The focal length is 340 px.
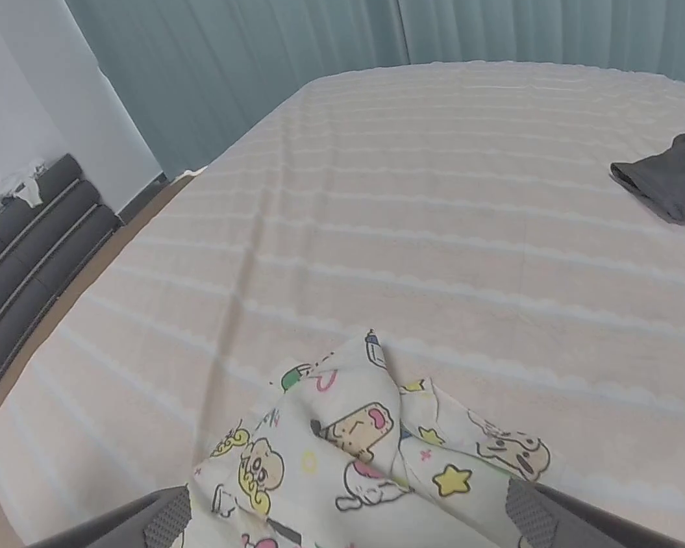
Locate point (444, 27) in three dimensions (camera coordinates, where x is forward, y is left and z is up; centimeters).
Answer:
(111.9, -38.2, 94.7)

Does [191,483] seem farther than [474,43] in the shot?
No

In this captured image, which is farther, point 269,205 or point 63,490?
point 269,205

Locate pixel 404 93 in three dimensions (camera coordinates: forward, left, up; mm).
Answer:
(843, -163, 481)

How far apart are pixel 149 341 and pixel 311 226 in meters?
0.271

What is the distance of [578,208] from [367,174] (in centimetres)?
31.7

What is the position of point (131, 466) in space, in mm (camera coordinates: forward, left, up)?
(266, 214, -186)

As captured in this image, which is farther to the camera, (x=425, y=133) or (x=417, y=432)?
(x=425, y=133)

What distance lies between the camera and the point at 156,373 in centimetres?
34.8

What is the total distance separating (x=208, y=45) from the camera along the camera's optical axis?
4.773ft

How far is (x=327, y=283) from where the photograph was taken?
0.384 m

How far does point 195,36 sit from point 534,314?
74.87 inches

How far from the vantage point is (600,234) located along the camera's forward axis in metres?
0.337

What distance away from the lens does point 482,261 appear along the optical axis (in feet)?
1.153

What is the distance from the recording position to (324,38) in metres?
1.294

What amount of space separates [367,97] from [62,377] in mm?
930

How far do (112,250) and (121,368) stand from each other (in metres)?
1.678

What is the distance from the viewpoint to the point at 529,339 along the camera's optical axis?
0.272m

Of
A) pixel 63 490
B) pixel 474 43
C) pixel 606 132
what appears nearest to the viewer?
pixel 63 490

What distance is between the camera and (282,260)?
17.20 inches

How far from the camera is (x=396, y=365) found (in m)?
0.288

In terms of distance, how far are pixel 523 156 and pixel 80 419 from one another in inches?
28.93

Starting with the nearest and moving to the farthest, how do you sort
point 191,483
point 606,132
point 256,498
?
point 256,498
point 191,483
point 606,132
